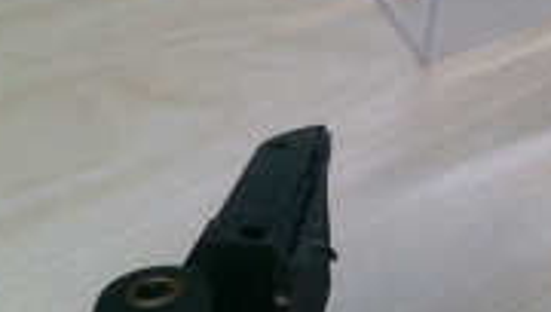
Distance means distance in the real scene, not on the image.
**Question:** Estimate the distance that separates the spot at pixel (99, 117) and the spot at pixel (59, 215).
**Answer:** 3.0 cm

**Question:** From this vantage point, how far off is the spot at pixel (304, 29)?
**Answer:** 20.0 cm

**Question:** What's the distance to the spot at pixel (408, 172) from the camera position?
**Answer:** 16.8 cm

